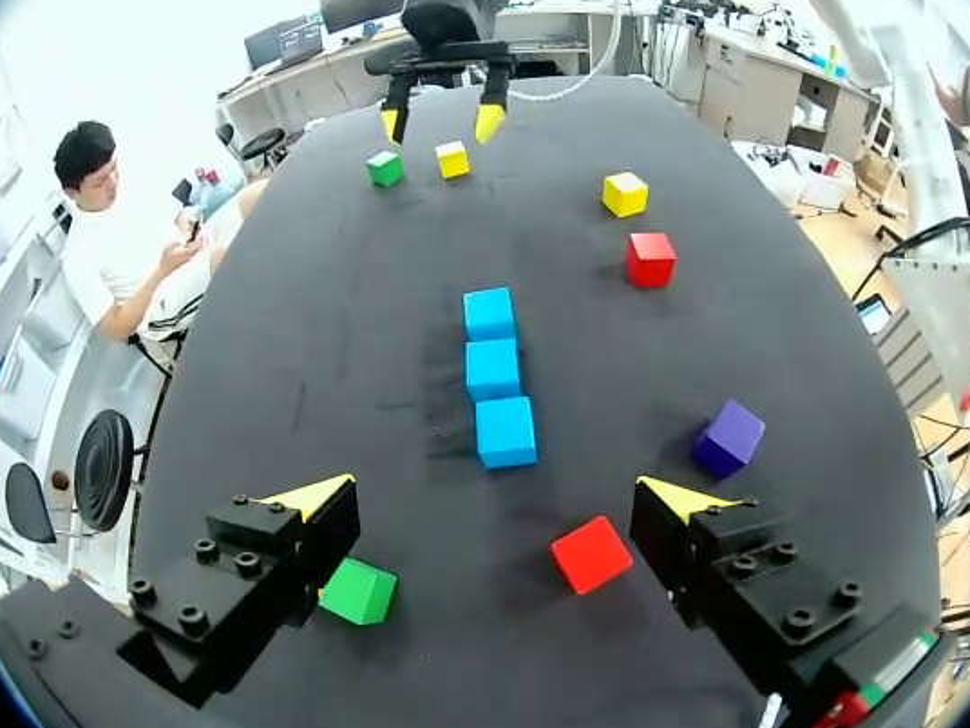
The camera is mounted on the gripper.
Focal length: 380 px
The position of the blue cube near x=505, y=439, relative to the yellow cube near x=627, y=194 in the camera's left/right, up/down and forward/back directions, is 0.11 m to the left, 0.18 m down and 0.11 m back.
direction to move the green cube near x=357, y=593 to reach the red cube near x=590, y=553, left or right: right
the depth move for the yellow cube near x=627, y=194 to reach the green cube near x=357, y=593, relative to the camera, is closer
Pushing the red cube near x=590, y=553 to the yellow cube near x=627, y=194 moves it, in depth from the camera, farther
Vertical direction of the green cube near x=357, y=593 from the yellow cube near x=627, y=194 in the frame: down
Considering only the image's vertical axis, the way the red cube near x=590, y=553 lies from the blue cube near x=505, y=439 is down.
